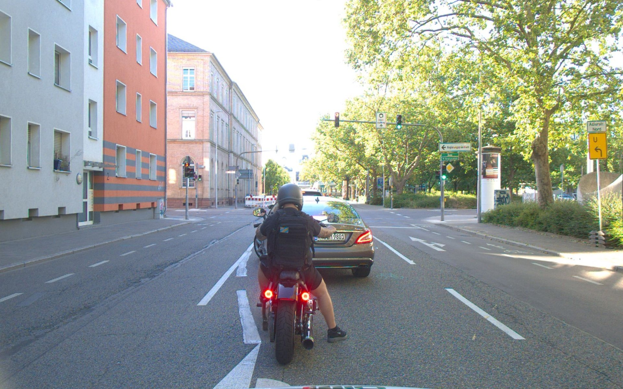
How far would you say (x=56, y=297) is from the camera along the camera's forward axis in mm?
8046

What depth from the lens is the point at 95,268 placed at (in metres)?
10.9

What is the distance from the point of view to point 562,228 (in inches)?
728

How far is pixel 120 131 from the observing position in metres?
23.6

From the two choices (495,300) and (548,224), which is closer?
(495,300)

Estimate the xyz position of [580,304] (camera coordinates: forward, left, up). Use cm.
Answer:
(754, -380, -155)

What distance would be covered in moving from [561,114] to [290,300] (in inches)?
827

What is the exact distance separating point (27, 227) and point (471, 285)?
44.5 ft

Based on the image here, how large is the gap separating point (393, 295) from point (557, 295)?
2.66 meters

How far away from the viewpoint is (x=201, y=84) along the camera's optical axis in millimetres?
48175

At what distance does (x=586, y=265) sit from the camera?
1192cm

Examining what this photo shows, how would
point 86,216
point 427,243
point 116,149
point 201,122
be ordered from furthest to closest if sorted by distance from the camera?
point 201,122
point 116,149
point 86,216
point 427,243

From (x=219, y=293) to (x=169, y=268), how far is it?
345 cm

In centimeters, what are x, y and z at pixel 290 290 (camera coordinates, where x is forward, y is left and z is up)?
(458, 23, -83)

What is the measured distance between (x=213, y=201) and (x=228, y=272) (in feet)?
134

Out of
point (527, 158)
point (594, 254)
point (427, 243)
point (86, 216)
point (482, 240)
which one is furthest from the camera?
point (527, 158)

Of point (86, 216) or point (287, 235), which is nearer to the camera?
point (287, 235)

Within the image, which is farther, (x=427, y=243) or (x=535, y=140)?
(x=535, y=140)

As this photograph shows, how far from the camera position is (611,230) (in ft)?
48.6

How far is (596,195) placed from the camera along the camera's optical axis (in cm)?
1753

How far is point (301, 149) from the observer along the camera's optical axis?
171 feet

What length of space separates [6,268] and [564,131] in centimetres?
2546

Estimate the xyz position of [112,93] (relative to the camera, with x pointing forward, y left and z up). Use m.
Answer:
(22.69, 8.83, 4.04)
